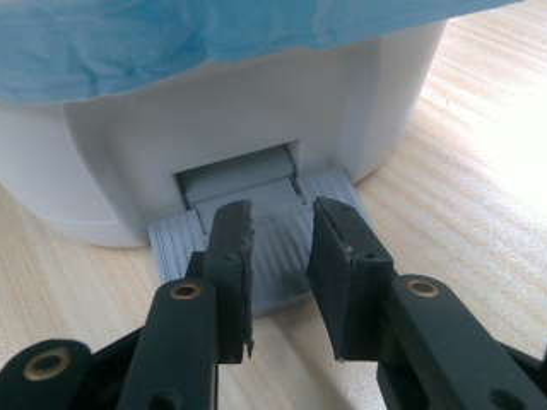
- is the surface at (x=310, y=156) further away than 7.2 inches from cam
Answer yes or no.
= No.
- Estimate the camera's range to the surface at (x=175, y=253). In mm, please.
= 101
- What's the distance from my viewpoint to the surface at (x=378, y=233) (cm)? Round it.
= 14
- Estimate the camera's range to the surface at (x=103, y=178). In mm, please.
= 99
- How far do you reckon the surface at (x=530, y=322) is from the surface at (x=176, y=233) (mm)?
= 110
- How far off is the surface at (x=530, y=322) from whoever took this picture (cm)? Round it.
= 12
